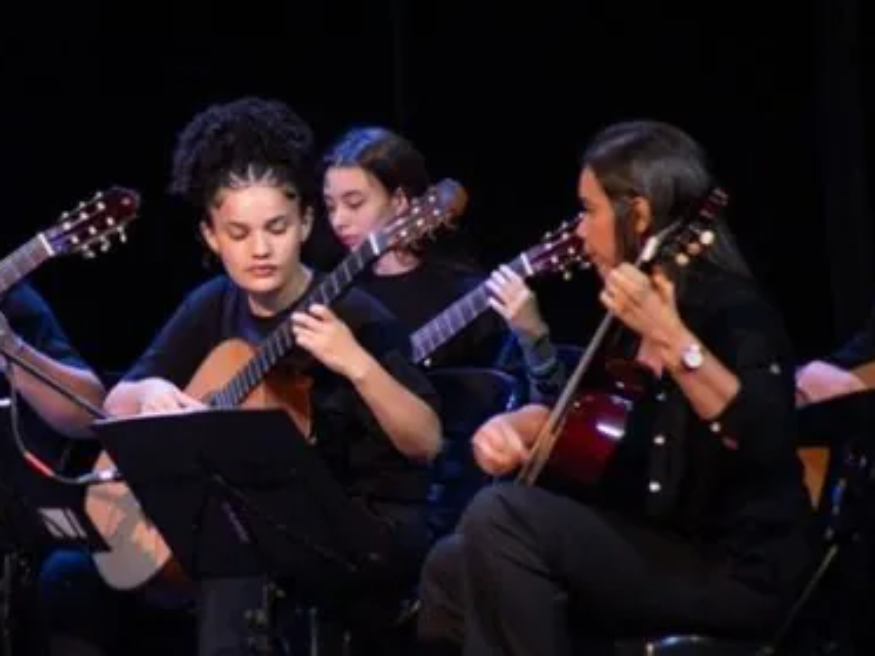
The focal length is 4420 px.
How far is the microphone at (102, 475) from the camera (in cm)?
917.2
